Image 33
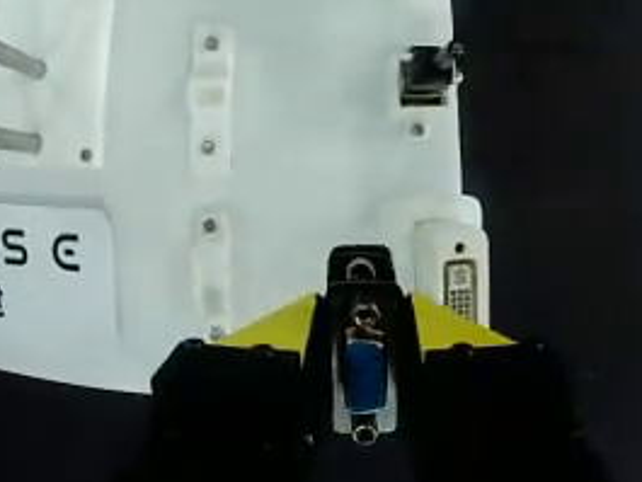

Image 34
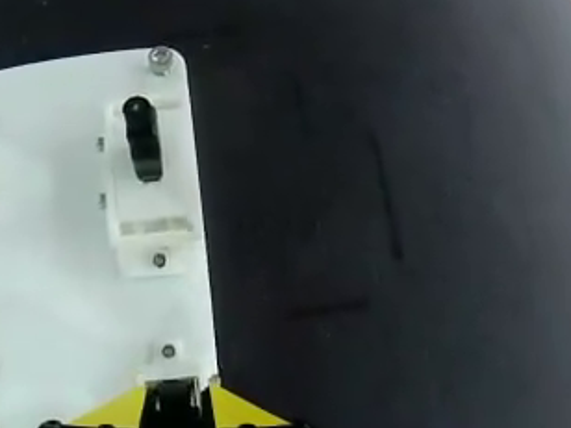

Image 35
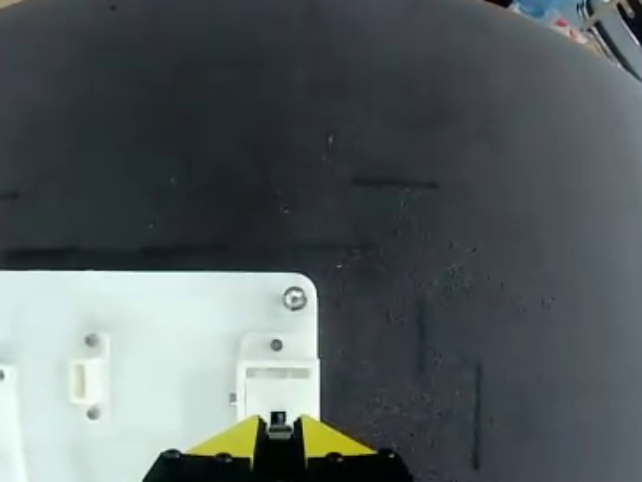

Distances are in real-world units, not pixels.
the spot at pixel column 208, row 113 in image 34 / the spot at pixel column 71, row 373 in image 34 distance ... 11.5 cm
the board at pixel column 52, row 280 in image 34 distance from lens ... 11.9 cm
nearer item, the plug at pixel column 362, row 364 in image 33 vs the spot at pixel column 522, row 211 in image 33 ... the plug at pixel column 362, row 364 in image 33
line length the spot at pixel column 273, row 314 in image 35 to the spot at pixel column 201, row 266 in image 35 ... 3.8 cm
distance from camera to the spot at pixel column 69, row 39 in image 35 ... 17.3 cm
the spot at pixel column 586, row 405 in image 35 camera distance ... 17.1 cm
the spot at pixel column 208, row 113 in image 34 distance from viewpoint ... 15.7 cm
